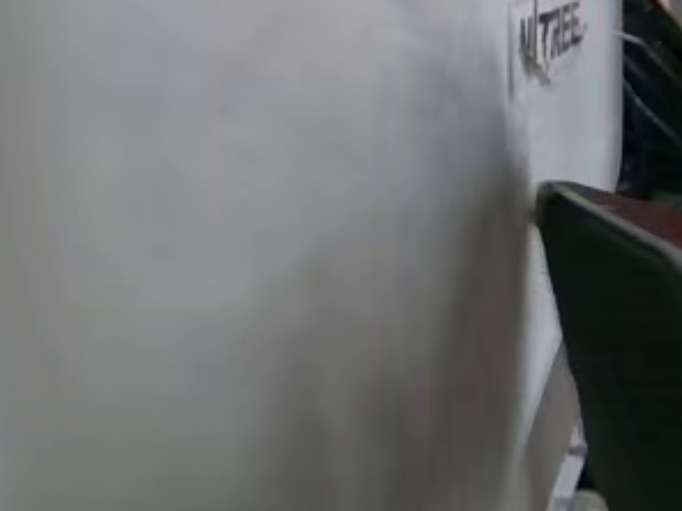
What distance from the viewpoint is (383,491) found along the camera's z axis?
0.259 ft

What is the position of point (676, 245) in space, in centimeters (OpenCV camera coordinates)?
(2.8, -0.1, 8.0)

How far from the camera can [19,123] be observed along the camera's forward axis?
2.39 inches

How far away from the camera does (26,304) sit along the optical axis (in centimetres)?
6.2

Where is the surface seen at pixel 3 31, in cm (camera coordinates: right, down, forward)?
(-2.3, -1.5, 5.9)

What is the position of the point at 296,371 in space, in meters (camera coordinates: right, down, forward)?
(-0.004, 0.009, 0.071)

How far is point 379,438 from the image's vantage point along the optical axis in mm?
79

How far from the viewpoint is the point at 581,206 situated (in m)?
0.087

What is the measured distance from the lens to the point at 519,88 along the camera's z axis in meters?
0.111

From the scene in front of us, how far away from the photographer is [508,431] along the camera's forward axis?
0.352 feet

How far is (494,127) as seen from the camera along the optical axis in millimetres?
105

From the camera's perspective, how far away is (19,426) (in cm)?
6.2
